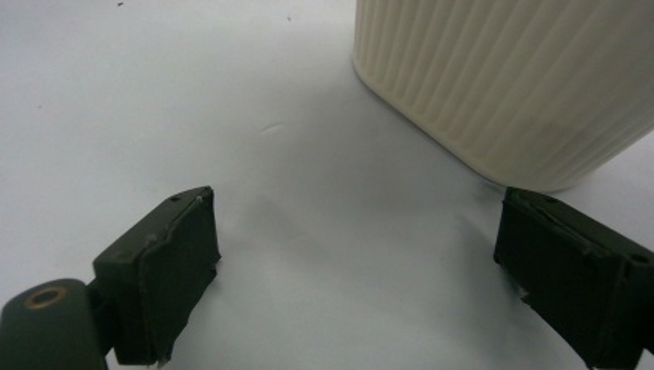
In the real scene, the cream bottle at (509, 76) and the point at (298, 270) are separated by 7.6 centimetres, point to point.
The segment joining the point at (239, 312) and the point at (610, 82) has a length of 10.4 centimetres.
The cream bottle at (509, 76) sits 8.2 centimetres from the camera.
Of the two, the point at (298, 270) and the point at (610, 82), the farther is the point at (298, 270).
Comparing the point at (559, 261) with the point at (239, 312), the object at greater depth is the point at (239, 312).
